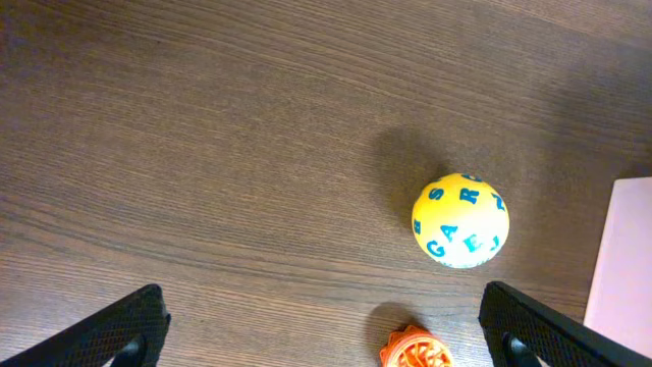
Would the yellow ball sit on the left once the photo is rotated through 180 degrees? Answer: yes
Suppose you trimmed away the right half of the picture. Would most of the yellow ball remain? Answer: no
